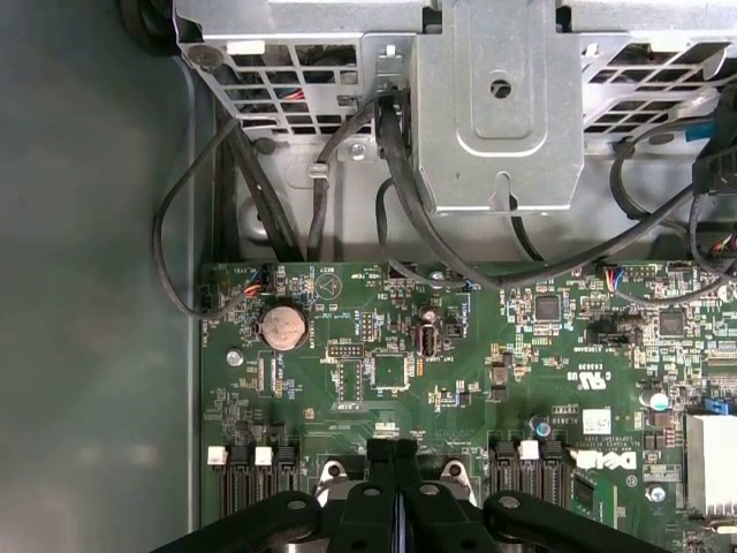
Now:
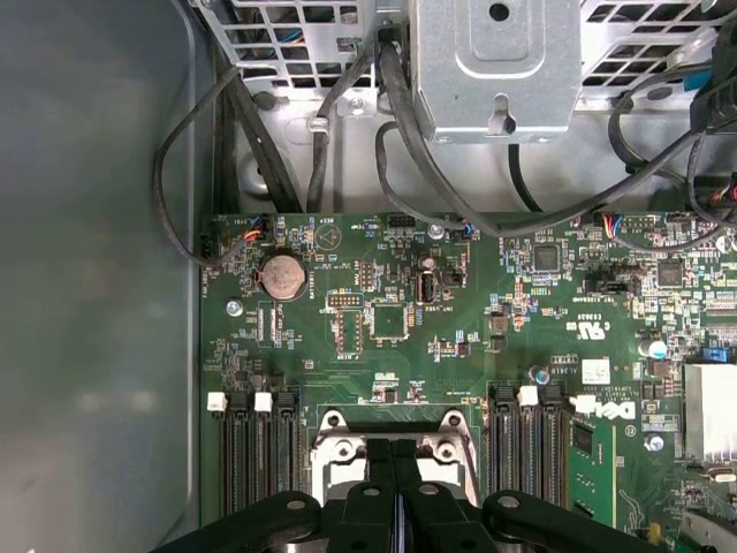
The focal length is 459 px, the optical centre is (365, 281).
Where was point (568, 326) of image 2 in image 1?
[569, 376]
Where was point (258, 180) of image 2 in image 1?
[258, 226]
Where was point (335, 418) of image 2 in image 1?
[336, 468]
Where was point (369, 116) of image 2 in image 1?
[369, 162]
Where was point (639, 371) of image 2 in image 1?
[641, 421]
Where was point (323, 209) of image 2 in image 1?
[323, 255]
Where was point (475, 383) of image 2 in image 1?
[475, 432]
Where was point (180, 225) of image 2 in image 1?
[180, 278]
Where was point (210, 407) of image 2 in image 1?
[210, 461]
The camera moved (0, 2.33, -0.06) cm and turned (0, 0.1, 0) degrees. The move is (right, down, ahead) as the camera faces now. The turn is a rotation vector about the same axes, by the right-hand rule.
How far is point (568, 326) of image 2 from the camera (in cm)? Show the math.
Match in image 1: (569, 376)
Lens distortion: small
Corrected for the turn = (569, 376) rotated by (0, -0.1, 0) degrees = (568, 376)
Parallax in y = 376 − 326 = 50 px
Pixels from centre = 376 − 281 = 95 px
Depth = (focal length × move down − pixels from centre × move ahead) ÷ parallax = (459 × 2.33 − 95 × (-0.06)) ÷ 50 = (1069.47 − (-5.7)) ÷ 50 = 1075.17 ÷ 50 = 21.5 cm
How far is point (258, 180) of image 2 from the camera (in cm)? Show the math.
Match in image 1: (258, 226)
Lens distortion: small
Corrected for the turn = (258, 226) rotated by (0, -0.1, 0) degrees = (257, 226)
Parallax in y = 226 − 180 = 46 px
Pixels from centre = 226 − 281 = -55 px
Depth = (focal length × move down − pixels from centre × move ahead) ÷ parallax = (459 × 2.33 − (-55) × (-0.06)) ÷ 46 = (1069.47 − 3.3) ÷ 46 = 1066.17 ÷ 46 = 23.2 cm
